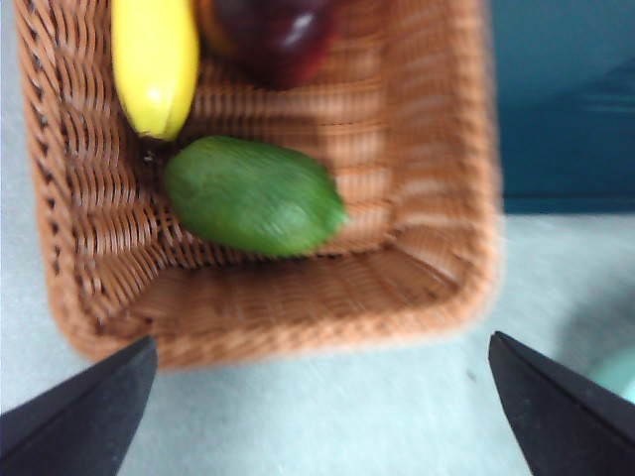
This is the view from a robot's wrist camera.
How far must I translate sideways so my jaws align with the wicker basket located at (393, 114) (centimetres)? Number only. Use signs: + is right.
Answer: 3.7
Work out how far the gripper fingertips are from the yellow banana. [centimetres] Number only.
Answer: 15.5
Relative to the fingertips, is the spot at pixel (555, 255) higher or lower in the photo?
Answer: higher
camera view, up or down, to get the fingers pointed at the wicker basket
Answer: up
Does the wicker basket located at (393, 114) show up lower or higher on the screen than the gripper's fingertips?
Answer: higher
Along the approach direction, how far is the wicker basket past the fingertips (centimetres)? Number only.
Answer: 15.1
